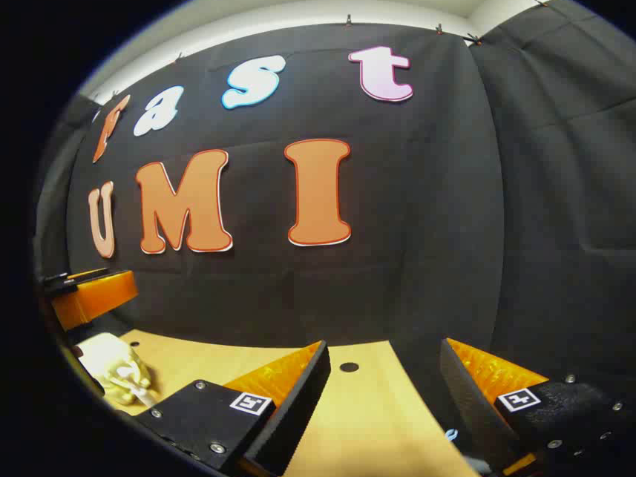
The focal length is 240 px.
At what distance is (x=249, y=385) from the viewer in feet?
0.30

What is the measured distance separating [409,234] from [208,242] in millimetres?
566

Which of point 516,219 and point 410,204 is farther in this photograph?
point 410,204

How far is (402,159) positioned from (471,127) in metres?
0.24

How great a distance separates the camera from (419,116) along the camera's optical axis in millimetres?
575

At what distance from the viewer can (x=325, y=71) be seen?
1.798 feet

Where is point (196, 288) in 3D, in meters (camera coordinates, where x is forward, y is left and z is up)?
(0.654, 0.383, -0.165)

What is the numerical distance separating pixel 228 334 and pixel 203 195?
1.567 ft

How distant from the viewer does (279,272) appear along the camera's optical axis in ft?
2.12

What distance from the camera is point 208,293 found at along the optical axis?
658 mm

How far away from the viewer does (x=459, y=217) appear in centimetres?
55.2

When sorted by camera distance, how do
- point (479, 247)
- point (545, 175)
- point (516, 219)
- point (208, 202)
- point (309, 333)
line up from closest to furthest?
1. point (545, 175)
2. point (516, 219)
3. point (479, 247)
4. point (208, 202)
5. point (309, 333)

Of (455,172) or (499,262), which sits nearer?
(499,262)

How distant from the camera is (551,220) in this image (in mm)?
343

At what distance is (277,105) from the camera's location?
56.7cm

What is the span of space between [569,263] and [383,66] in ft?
2.65

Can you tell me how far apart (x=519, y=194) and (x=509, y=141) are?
0.566ft

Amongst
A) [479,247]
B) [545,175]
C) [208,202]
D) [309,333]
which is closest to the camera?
[545,175]

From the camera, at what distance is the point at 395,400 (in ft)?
1.25

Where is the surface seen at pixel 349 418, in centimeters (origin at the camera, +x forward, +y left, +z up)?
(34.5, -3.0, -40.4)

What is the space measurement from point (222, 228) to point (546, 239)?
816mm

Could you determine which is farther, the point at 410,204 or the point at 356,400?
the point at 410,204

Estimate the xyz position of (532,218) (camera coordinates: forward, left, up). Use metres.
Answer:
(0.393, -0.495, 0.056)
